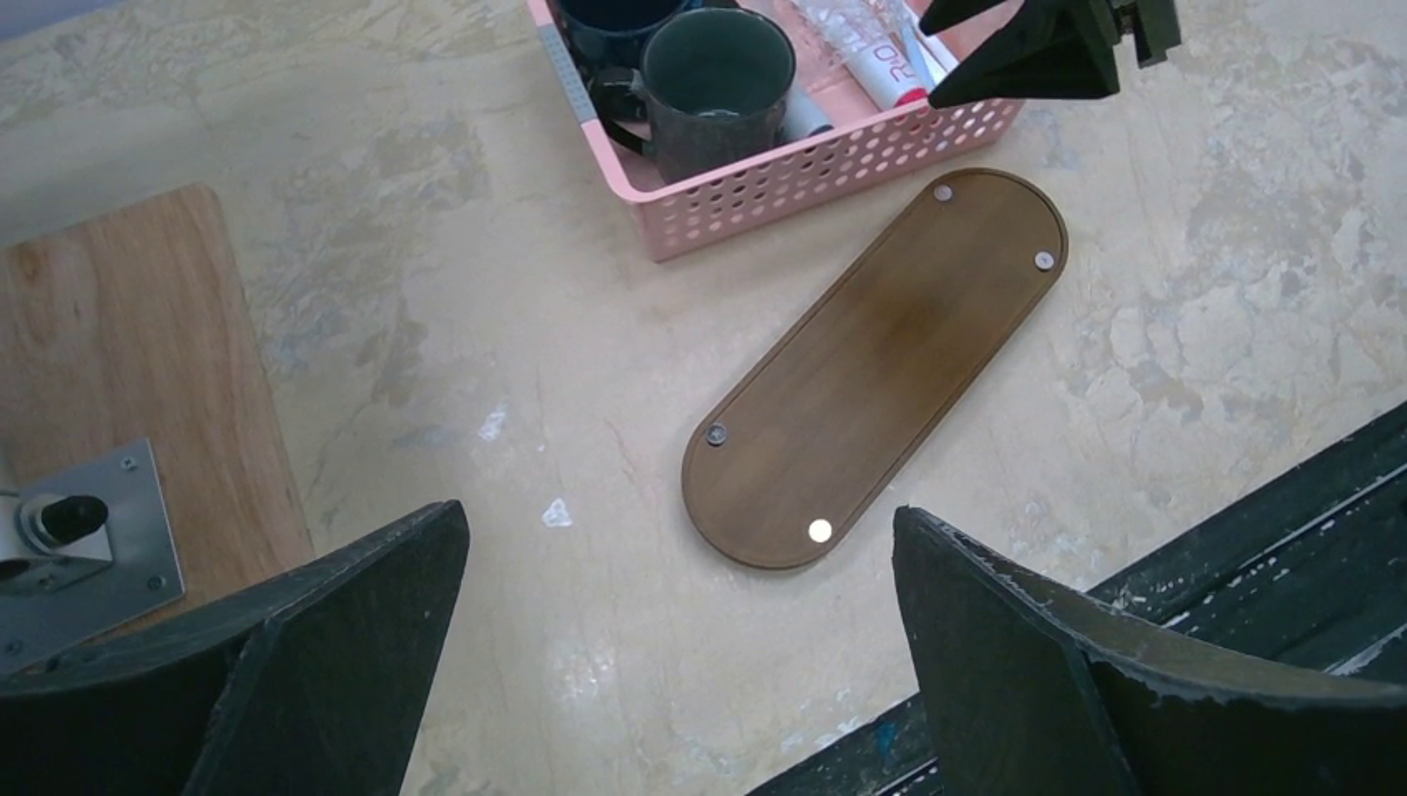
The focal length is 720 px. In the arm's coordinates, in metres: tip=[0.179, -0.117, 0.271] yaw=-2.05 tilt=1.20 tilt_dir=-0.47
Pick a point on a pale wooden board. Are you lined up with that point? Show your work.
Pale wooden board: pixel (133, 382)
Going straight down, the gripper lands at: (706, 614)
Error right in the image ≈ -0.349 m
Error up in the image ≈ 0.130 m
Image right, in the arm's axes = (cos(yaw), sin(yaw)) = (cos(-2.05), sin(-2.05)) = (-0.461, -0.887)
Image up, in the arm's axes = (-sin(yaw), cos(yaw)) = (0.887, -0.461)
Move = error right · image right + error up · image up = -0.349 · (-0.461, -0.887) + 0.130 · (0.887, -0.461) = (0.276, 0.250) m
New position = tip + move = (0.179, -0.117) + (0.276, 0.250) = (0.455, 0.133) m
Length of the move = √(0.276² + 0.250²) = 0.372 m
Lined up (within 0.02 m)? 0.372 ≥ 0.02, so no
